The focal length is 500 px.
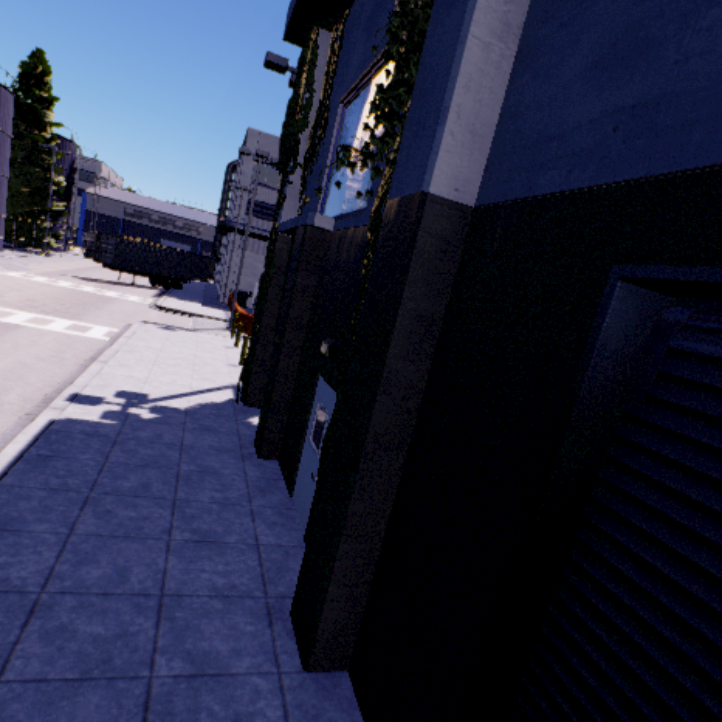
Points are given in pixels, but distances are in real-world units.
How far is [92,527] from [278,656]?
3368 millimetres

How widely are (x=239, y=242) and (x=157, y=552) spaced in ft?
139

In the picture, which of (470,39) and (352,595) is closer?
(470,39)

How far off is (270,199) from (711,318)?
4710cm

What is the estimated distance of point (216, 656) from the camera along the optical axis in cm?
498

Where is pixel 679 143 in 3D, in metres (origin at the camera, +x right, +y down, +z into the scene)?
(1.61, -1.09, 2.59)

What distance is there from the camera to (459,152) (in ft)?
14.4

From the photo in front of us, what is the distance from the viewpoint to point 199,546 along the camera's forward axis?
6.90m

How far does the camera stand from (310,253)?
33.3 feet

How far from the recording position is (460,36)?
425cm

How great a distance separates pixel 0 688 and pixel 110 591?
4.98 ft

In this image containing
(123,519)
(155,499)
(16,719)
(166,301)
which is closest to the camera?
(16,719)

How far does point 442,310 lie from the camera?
4.63 m

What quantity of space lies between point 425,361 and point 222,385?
12.7 meters

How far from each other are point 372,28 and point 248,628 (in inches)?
393

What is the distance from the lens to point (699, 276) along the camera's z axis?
2230 millimetres

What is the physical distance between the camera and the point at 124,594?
18.4ft

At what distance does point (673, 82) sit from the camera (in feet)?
8.89

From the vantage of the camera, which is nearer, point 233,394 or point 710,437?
point 710,437

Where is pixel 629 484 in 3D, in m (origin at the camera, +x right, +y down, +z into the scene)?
(1.50, 0.69, 2.70)

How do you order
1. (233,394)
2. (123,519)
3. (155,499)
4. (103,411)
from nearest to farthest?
(123,519), (155,499), (103,411), (233,394)

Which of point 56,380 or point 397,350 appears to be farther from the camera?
point 56,380

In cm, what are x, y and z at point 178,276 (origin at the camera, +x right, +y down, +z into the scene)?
(-1682, -763, 4694)
